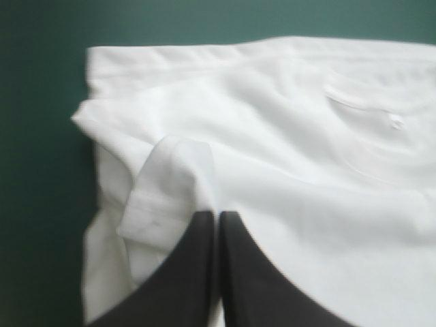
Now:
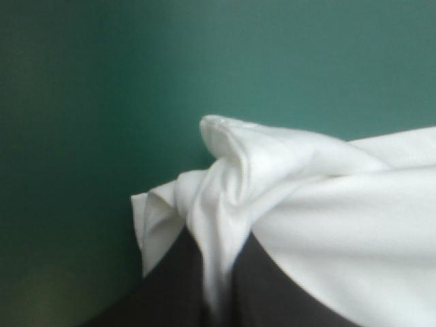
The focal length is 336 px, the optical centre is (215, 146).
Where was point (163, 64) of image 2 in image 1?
out of view
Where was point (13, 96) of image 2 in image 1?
out of view
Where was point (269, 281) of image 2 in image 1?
on the gripper
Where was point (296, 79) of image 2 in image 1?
[187, 9]
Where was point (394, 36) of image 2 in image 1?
out of view
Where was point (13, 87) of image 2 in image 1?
out of view
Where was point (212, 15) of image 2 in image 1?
out of view
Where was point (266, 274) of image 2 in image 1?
on the gripper
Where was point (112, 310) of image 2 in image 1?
on the gripper
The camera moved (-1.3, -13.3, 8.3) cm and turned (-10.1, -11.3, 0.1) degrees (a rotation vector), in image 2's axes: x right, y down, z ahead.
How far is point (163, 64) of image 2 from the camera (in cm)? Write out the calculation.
In image 1: out of view, so can't triangulate
Estimated depth ≈ 18.2 cm
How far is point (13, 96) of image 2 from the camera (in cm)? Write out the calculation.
In image 1: out of view, so can't triangulate
Estimated depth ≈ 17.5 cm
